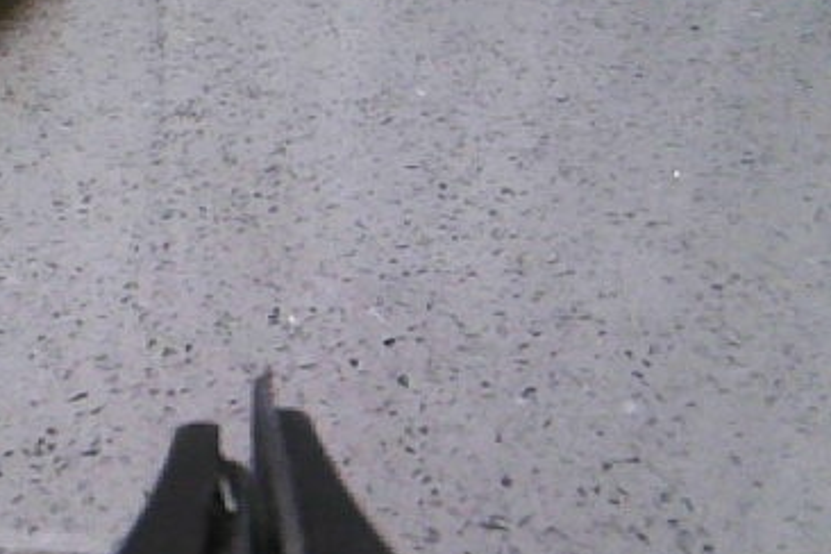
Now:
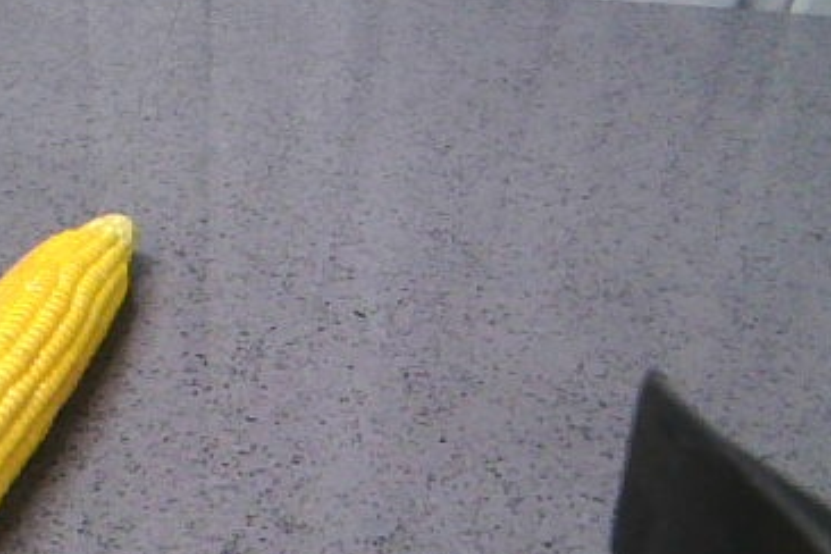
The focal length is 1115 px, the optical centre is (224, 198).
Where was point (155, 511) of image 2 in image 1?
[94, 84]
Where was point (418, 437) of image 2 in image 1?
[403, 29]
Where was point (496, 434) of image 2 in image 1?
[493, 25]
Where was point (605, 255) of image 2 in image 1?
out of view
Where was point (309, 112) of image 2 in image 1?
out of view
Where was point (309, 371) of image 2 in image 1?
out of view
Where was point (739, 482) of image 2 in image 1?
on the gripper
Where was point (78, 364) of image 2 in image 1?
out of view
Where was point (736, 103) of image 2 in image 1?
out of view
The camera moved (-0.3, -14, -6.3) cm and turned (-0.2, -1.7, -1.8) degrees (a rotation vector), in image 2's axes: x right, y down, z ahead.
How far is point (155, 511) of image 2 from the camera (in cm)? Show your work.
Same point in image 1: (94, 84)
Lens distortion: small
Without the rotation = (94, 84) rotated by (0.2, 1.7, 1.8) degrees = (131, 77)
Disparity in y = 77 - 511 = -434 px
Pixels from centre = 77 - 198 = -121 px
Depth = (focal length × move down - pixels from centre × move ahead) / disparity = (1115 × (-14) - (-121) × (-6.3)) / (-434) = (-15610 - 762.3) / (-434) = -16372.3 / (-434) = 37.7 cm
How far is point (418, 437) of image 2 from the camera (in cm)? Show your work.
Same point in image 1: (403, 29)
Lens distortion: small
Without the rotation = (403, 29) rotated by (0.2, 1.7, 1.8) degrees = (443, 30)
Disparity in y = 30 - 437 = -407 px
Pixels from centre = 30 - 198 = -168 px
Depth = (focal length × move down - pixels from centre × move ahead) / disparity = (1115 × (-14) - (-168) × (-6.3)) / (-407) = (-15610 - 1058.4) / (-407) = -16668.4 / (-407) = 41.0 cm
